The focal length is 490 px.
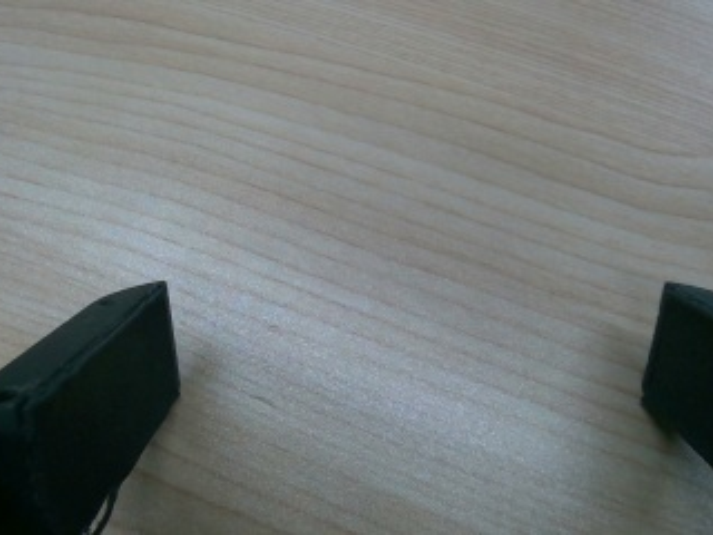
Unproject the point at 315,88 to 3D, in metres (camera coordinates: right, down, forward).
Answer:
(-0.011, -0.049, 0.133)

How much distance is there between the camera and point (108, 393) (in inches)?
2.57

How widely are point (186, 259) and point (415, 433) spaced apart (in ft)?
0.206

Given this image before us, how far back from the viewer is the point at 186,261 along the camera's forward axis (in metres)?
0.110

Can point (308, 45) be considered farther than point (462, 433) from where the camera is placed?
Yes

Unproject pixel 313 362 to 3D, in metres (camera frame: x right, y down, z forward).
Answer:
(-0.009, 0.019, 0.100)

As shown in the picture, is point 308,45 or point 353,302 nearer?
point 353,302

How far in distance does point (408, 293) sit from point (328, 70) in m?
0.071

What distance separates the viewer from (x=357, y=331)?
0.102 metres

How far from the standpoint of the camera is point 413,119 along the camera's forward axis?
12.7 cm

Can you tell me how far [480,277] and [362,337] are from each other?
29mm

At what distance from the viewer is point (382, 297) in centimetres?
10.5

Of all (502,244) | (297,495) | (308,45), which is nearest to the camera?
(297,495)

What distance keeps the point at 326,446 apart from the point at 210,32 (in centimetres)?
12.2

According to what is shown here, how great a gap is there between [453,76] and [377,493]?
107 mm

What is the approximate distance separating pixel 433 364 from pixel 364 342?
15 millimetres

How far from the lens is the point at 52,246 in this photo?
4.43 inches

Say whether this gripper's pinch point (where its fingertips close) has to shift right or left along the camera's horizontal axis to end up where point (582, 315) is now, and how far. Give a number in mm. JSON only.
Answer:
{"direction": "right", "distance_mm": 37}

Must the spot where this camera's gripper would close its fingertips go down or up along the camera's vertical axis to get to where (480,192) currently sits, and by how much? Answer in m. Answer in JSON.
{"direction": "up", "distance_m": 0.024}

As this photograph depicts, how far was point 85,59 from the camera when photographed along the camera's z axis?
0.140 metres

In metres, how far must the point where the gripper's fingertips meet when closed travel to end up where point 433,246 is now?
0.013

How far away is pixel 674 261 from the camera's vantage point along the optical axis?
0.352ft

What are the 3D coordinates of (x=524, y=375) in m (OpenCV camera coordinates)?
(0.034, 0.022, 0.098)

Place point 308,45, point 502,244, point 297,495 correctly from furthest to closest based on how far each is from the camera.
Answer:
point 308,45 → point 502,244 → point 297,495

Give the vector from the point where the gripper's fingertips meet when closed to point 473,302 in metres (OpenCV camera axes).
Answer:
(0.014, 0.001, -0.008)

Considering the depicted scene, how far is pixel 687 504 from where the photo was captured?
0.289 ft
